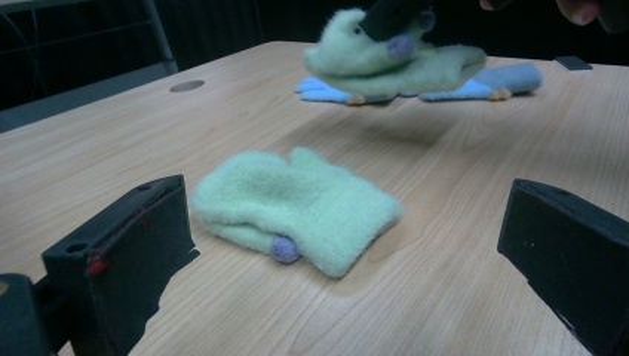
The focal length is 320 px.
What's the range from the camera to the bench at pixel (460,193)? The camera is 20.0 centimeters from the bench at pixel (460,193).
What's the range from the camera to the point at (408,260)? The camera is 16.3 centimeters from the point at (408,260).
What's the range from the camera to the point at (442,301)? The camera is 14.2 centimeters from the point at (442,301).
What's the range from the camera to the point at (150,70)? The camera is 161.2 centimeters from the point at (150,70).
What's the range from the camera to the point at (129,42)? The camera is 149.7 centimeters from the point at (129,42).
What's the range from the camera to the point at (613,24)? The camera is 17.6 centimeters from the point at (613,24).
